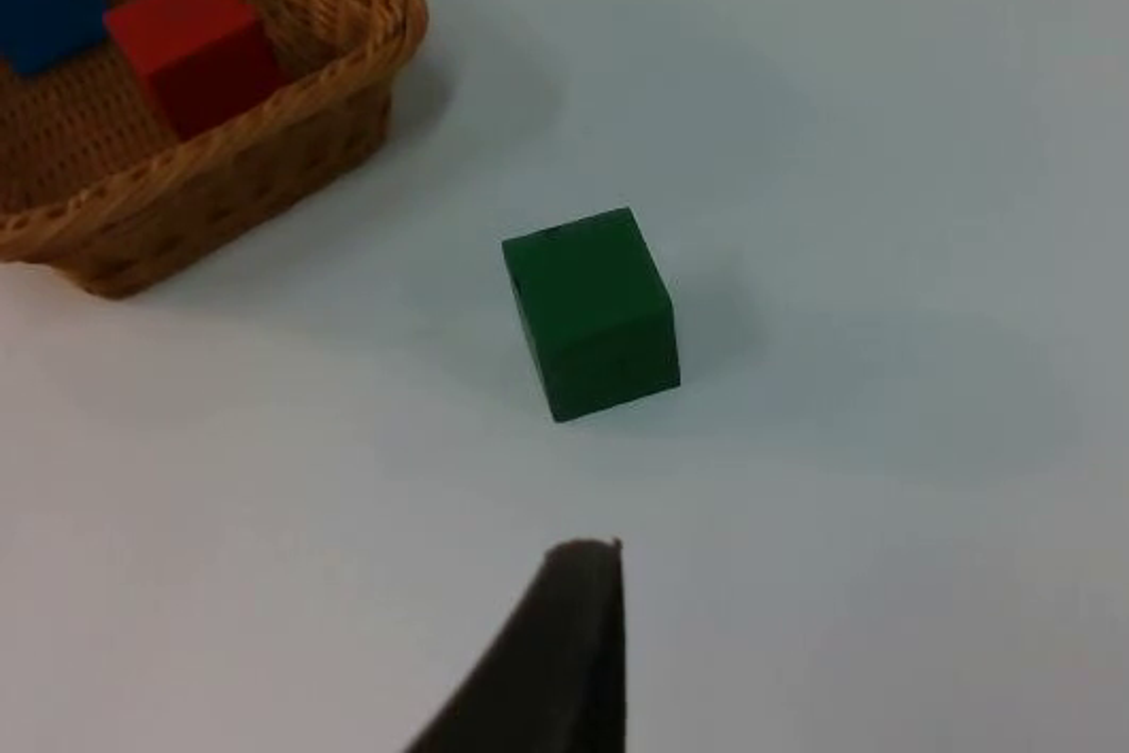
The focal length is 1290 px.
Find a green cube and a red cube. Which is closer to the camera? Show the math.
Green cube: at (592, 300), depth ≈ 43.7 cm
Red cube: at (192, 39), depth ≈ 51.4 cm
Depths: 43.7 < 51.4
Answer: green cube
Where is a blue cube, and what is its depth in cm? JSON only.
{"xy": [54, 3], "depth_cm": 57.3}
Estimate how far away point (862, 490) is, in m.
0.440
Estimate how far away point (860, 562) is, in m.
0.422
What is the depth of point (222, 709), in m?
0.402
